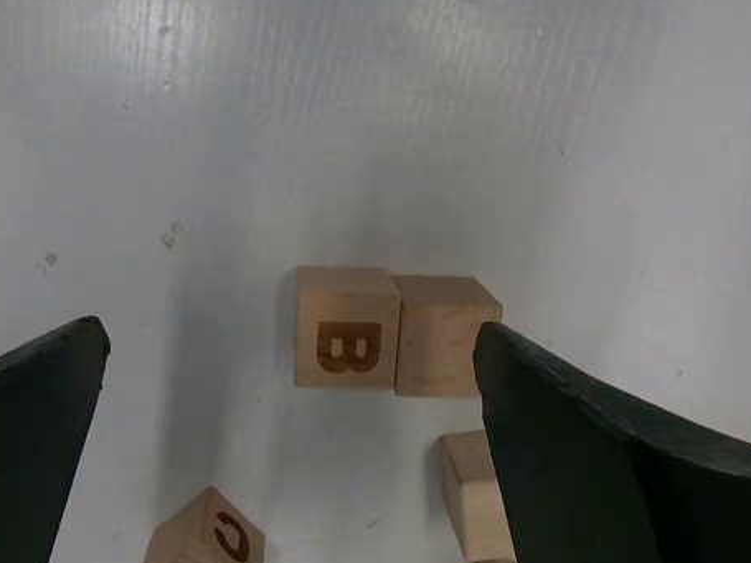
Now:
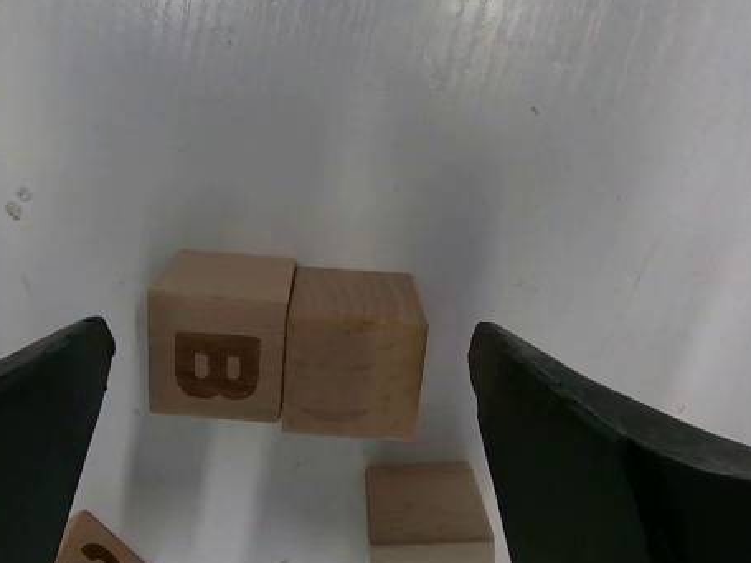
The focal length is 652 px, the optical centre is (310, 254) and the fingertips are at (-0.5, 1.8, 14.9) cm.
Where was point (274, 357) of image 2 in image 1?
[391, 337]
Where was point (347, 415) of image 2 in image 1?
[445, 380]
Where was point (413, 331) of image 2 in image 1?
[492, 312]
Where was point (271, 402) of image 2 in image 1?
[388, 372]
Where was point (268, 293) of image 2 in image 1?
[384, 289]
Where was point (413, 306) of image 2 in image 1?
[487, 296]
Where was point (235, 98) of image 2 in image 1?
[343, 149]
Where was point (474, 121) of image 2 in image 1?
[520, 161]
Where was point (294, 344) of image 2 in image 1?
[406, 326]
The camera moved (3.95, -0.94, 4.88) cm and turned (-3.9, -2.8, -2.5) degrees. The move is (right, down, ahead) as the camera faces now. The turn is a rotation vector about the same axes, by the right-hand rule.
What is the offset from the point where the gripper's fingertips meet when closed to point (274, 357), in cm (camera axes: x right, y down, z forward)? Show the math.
Same point in image 1: (391, 337)
Lens distortion: small
Corrected for the turn = (391, 337) rotated by (3.9, 2.8, 2.5) degrees = (420, 297)
Shift in x = 420 − 274 = 146 px
Pixels from centre = 420 − 310 = 110 px
Depth = (focal length × move right − pixels from centre × move ahead) / shift = (652 × 3.95 − 110 × 4.88) / 146 = (2575.4 − 536.8) / 146 = 2038.6 / 146 = 14.0 cm
Right of the camera = (x − centre x) × depth / focal length = (274 − 310) × 14.0 / 652 = -0.8 cm
Down from the camera = (y − centre y) × depth / focal length = (357 − 254) × 14.0 / 652 = 2.2 cm
From the fingertips = (right, down, depth) − fingertips = (-0.8, 2.2, 14.0) − (-0.5, 1.8, 14.9) = (-0.3, 0.4, -0.9) cm
Between the fingers? yes
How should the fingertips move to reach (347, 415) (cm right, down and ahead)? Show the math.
Same point in image 1: (445, 380)
Lens distortion: small
Corrected for the turn = (445, 380) rotated by (3.9, 2.8, 2.5) degrees = (472, 342)
Shift in x = 472 − 347 = 125 px
Pixels from centre = 472 − 310 = 162 px
Depth = (focal length × move right − pixels from centre × move ahead) / shift = (652 × 3.95 − 162 × 4.88) / 125 = (2575.4 − 790.56) / 125 = 1784.84 / 125 = 14.3 cm
Right of the camera = (x − centre x) × depth / focal length = (347 − 310) × 14.3 / 652 = 0.8 cm
Down from the camera = (y − centre y) × depth / focal length = (415 − 254) × 14.3 / 652 = 3.5 cm
From the fingertips = (right, down, depth) − fingertips = (0.8, 3.5, 14.3) − (-0.5, 1.8, 14.9) = (1.3, 1.7, -0.6) cm
Between the fingers? yes
